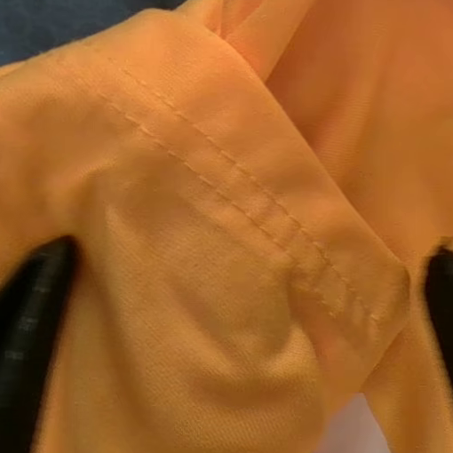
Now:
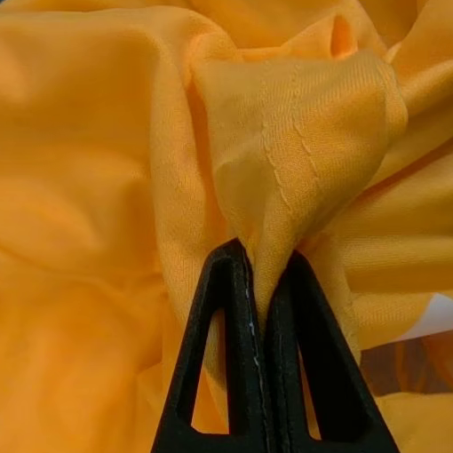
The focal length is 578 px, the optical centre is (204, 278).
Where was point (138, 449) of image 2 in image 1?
out of view
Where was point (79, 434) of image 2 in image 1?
out of view
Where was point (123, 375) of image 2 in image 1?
out of view
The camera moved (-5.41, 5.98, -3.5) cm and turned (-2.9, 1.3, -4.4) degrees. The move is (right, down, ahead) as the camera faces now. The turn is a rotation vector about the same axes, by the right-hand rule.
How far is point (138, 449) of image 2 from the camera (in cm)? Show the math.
Same point in image 1: out of view, so can't triangulate
Depth by eye ~ 16.5 cm
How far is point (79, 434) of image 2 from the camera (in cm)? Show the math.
Same point in image 1: out of view, so can't triangulate
Depth by eye ~ 16.5 cm
